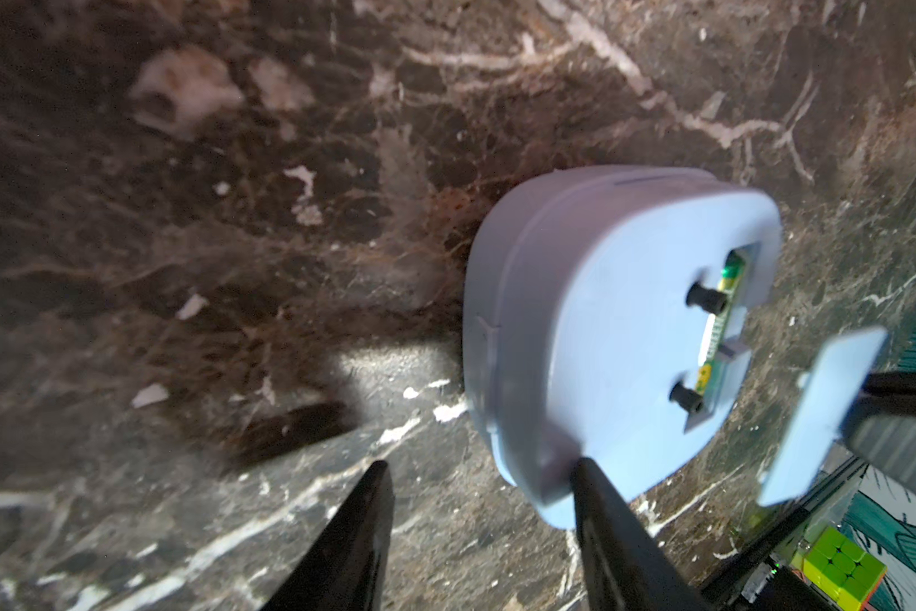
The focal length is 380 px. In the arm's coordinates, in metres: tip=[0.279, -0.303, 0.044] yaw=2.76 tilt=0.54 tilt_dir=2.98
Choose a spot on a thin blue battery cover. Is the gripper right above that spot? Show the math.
Thin blue battery cover: pixel (822, 410)
Where the gripper would land: (434, 410)
Gap right in the picture: about 0.077 m
Gap up in the picture: about 0.015 m
Picture right, in the arm's axes = (cos(yaw), sin(yaw)) = (cos(2.76), sin(2.76)) = (-0.928, 0.372)
Picture up, in the arm's axes = (-sin(yaw), cos(yaw)) = (-0.372, -0.928)
Move = gap right * picture right + gap up * picture up = 0.077 * (-0.928, 0.372) + 0.015 * (-0.372, -0.928) = (-0.077, 0.015) m
Target = tip + move = (0.279, -0.303) + (-0.077, 0.015) = (0.202, -0.288) m
Distance to move = sqrt((-0.077)^2 + 0.015^2) = 0.078 m
Lined up (within 0.02 m)? 0.078 >= 0.02, so no
